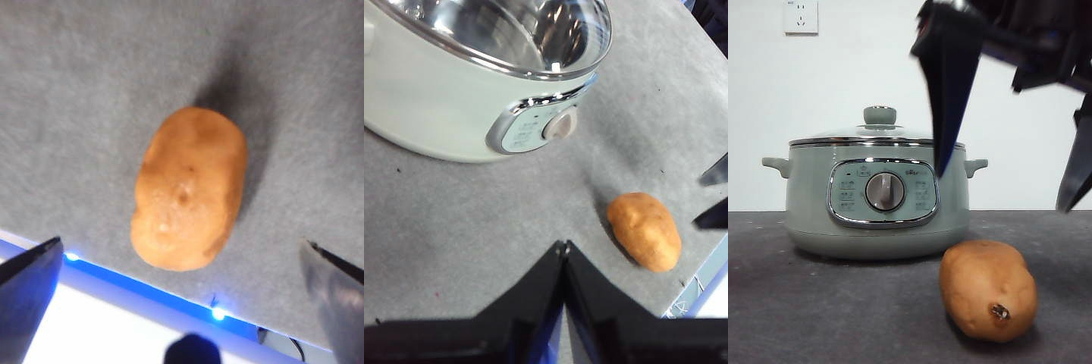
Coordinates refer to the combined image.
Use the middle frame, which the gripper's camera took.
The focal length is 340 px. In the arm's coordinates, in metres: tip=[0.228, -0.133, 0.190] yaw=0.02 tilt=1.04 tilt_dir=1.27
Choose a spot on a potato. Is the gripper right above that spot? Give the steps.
Potato: at (646, 231)
Going straight down, the gripper lands at: (448, 348)
Error right in the picture ≈ 0.173 m
Error up in the picture ≈ 0.117 m
Picture right, in the arm's axes = (cos(yaw), sin(yaw)) = (cos(0.02), sin(0.02)) = (1.000, 0.020)
Picture up, in the arm's axes = (-sin(yaw), cos(yaw)) = (-0.020, 1.000)
Move = error right × picture right + error up × picture up = 0.173 × (1.000, 0.020) + 0.117 × (-0.020, 1.000) = (0.171, 0.120) m
Target = tip + move = (0.228, -0.133) + (0.171, 0.120) = (0.399, -0.013) m
Length of the move = √(0.171² + 0.120²) = 0.209 m
Lined up (within 0.02 m)? 0.209 ≥ 0.02, so no
